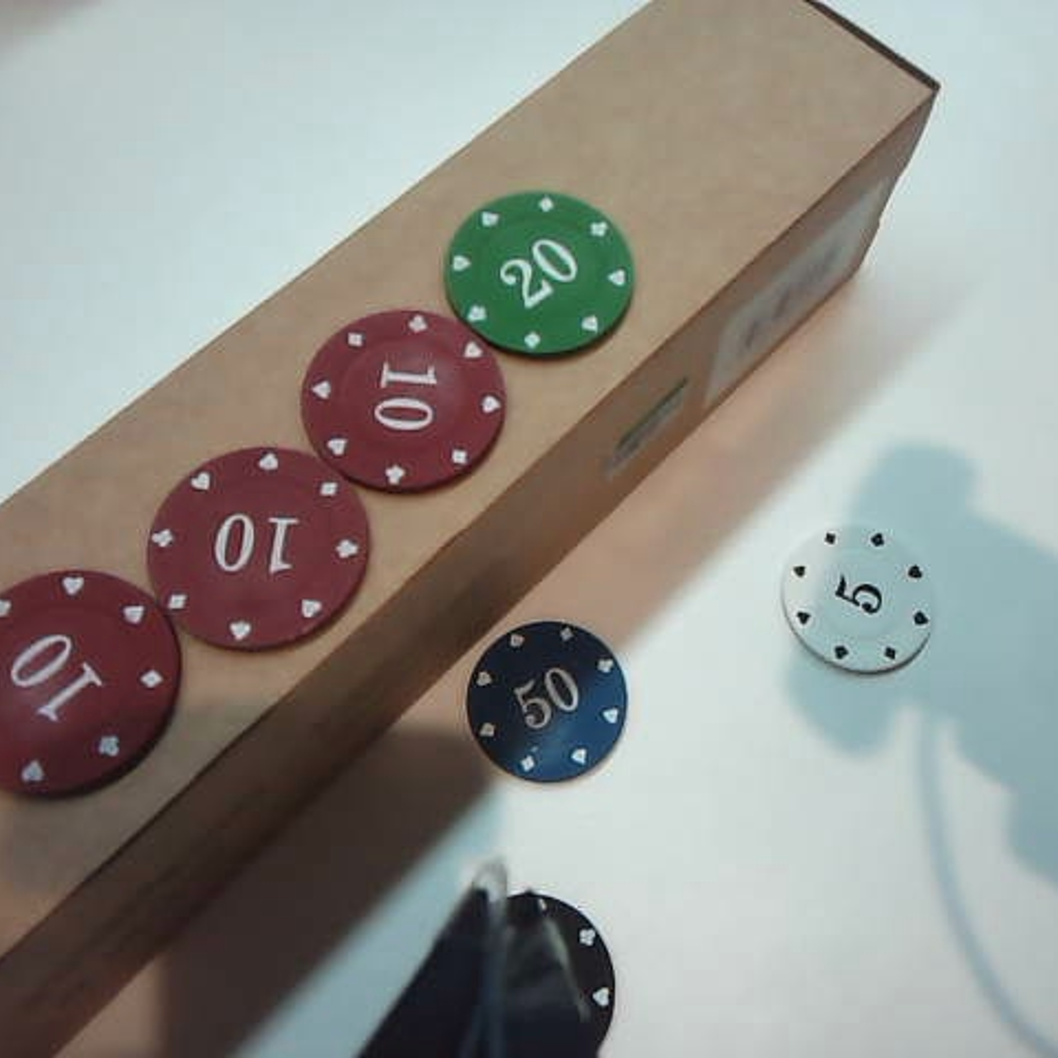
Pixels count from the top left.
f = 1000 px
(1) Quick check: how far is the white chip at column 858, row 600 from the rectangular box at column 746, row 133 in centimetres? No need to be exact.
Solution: about 12 cm
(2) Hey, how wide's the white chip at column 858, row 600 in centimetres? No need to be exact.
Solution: about 4 cm
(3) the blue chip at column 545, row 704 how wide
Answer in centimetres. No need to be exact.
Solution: about 4 cm
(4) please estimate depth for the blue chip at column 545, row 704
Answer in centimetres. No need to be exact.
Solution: about 24 cm
